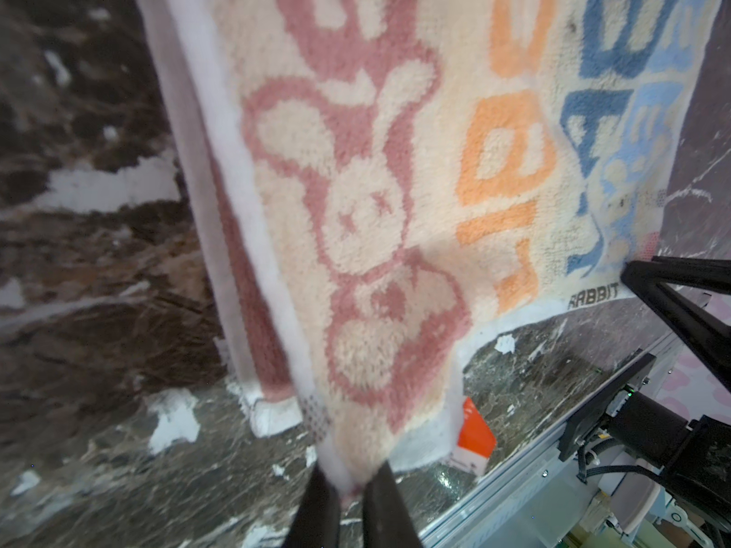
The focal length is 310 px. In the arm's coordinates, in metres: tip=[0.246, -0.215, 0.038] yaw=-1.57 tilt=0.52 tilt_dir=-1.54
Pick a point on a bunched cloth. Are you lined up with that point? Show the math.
Bunched cloth: pixel (349, 265)
Where the gripper would land: (304, 380)
Offset right in the picture: about 0.011 m
Offset up in the picture: about 0.049 m
Picture right, in the arm's axes = (cos(yaw), sin(yaw)) = (cos(-1.57), sin(-1.57)) = (0.001, -1.000)
Picture up, in the arm's axes = (-sin(yaw), cos(yaw)) = (1.000, 0.001)
Move = offset right * picture right + offset up * picture up = 0.011 * (0.001, -1.000) + 0.049 * (1.000, 0.001) = (0.049, -0.011) m
Goal = tip + move = (0.246, -0.215) + (0.049, -0.011) = (0.295, -0.226) m
Distance to move = sqrt(0.049^2 + (-0.011)^2) = 0.050 m
Lined up (within 0.02 m)? 0.050 >= 0.02, so no
